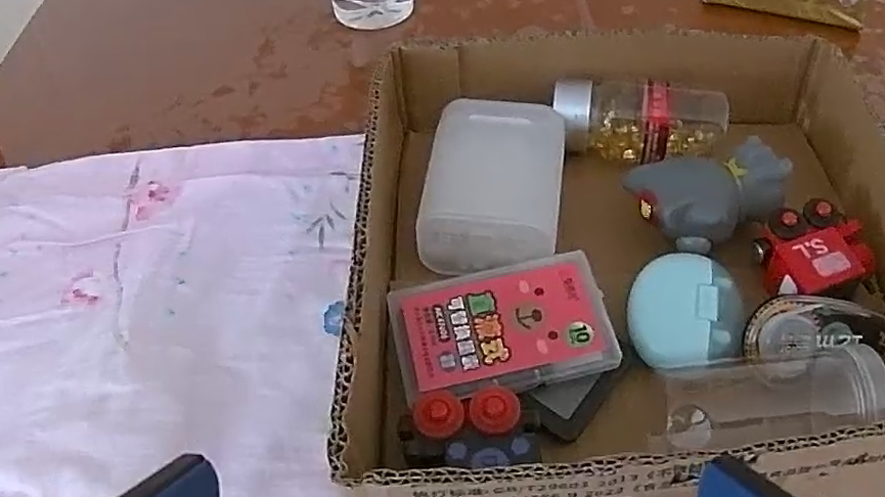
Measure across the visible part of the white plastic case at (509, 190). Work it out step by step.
True size ≈ 6.1 cm
Opposite edges: (423, 184), (560, 195)
Size in the image = sqrt((560 - 423)^2 + (195 - 184)^2) = 137 px
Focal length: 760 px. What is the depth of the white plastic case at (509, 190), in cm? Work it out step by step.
Depth = focal length * true size / size in the image = 760 * 6.1 / 137 = 33.8 cm
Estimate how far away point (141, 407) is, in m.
0.33
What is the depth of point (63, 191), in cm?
42.4
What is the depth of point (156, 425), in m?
0.32
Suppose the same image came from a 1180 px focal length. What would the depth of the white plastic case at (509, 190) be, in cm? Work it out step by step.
Depth = focal length * true size / size in the image = 1180 * 6.1 / 137 = 52.5 cm
